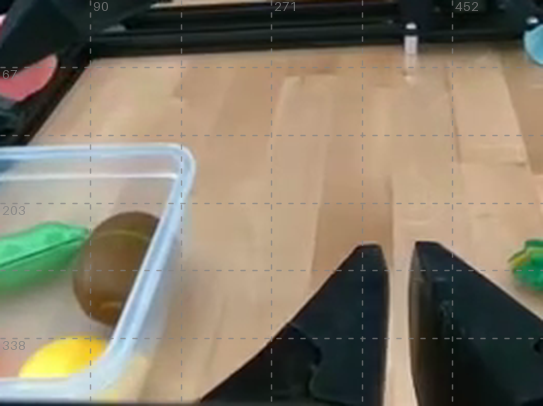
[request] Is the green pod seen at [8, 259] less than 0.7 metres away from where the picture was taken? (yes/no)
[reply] yes
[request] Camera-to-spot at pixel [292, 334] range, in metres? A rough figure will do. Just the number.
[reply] 0.07
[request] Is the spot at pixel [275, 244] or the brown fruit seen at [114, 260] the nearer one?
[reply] brown fruit seen at [114, 260]
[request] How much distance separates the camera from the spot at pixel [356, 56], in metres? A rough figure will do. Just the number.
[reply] 0.59
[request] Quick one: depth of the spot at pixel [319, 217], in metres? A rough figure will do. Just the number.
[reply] 0.43
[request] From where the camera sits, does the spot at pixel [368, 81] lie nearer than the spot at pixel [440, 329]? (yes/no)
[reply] no
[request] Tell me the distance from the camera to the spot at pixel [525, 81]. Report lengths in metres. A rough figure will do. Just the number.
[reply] 0.52
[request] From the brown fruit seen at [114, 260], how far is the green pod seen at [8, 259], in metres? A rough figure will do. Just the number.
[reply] 0.08
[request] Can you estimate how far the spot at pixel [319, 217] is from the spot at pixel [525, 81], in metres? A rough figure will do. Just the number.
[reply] 0.23
